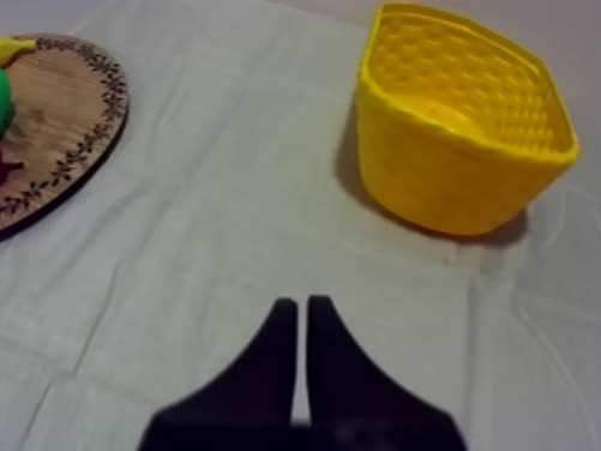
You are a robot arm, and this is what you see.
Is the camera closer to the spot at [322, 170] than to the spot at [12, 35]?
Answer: yes
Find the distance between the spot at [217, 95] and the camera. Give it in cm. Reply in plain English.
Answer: Roughly 43.3 cm.
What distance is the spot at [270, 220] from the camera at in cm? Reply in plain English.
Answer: It's about 34.4 cm away.
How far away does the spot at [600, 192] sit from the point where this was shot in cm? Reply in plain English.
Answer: About 46.2 cm.
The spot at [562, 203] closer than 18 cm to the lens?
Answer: no
